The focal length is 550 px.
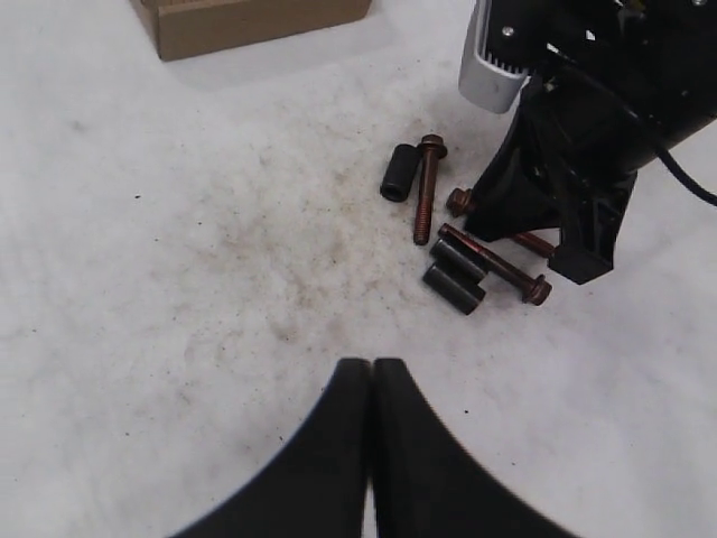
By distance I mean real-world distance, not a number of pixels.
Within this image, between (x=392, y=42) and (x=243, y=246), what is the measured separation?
19.7 centimetres

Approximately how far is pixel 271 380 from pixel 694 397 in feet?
0.830

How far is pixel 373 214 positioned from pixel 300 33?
5.63 inches

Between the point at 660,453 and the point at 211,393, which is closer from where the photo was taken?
the point at 211,393

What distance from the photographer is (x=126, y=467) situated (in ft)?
0.807

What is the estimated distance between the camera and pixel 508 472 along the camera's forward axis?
28.8 cm

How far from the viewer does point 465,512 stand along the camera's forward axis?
0.065 meters

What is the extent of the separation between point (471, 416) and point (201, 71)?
0.854 feet

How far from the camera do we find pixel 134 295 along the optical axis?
279 millimetres

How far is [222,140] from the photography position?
330 millimetres

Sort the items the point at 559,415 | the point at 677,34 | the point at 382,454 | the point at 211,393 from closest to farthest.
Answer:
1. the point at 382,454
2. the point at 677,34
3. the point at 211,393
4. the point at 559,415

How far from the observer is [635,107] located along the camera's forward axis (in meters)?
0.236

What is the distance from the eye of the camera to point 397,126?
36.9 centimetres

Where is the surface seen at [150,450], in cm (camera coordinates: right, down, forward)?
(-9.4, 9.2, 25.1)

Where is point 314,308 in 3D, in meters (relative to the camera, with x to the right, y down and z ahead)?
(-0.025, 0.035, 0.300)

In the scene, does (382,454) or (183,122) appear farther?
(183,122)

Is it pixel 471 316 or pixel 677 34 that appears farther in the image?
pixel 471 316

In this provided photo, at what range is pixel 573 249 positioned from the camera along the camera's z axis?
0.244m

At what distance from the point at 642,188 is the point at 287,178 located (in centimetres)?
25.6

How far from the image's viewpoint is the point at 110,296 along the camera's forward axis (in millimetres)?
275

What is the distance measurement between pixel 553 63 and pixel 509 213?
96 mm

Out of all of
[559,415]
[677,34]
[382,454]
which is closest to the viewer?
[382,454]

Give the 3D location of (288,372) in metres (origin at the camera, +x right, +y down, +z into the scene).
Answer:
(-0.036, 0.065, 0.282)
